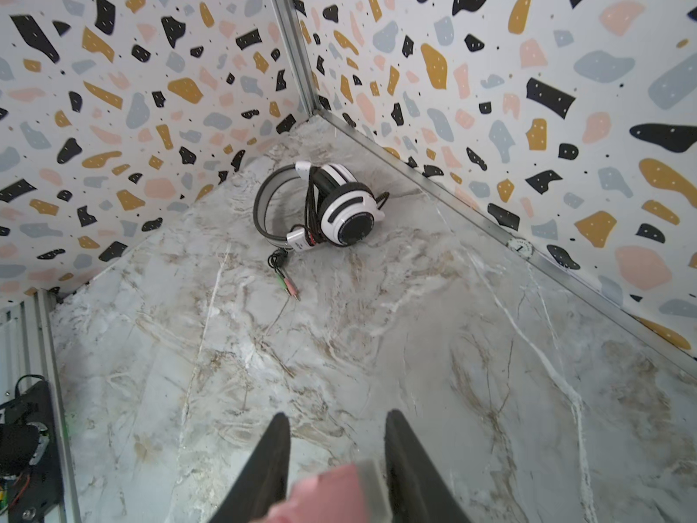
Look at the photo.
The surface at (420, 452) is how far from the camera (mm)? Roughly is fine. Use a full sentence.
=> The z-distance from the camera to the surface at (420, 452) is 75 mm.
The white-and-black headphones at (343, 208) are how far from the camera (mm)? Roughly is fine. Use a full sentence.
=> The z-distance from the camera to the white-and-black headphones at (343, 208) is 445 mm.
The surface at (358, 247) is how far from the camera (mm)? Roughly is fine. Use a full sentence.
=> The z-distance from the camera to the surface at (358, 247) is 516 mm.
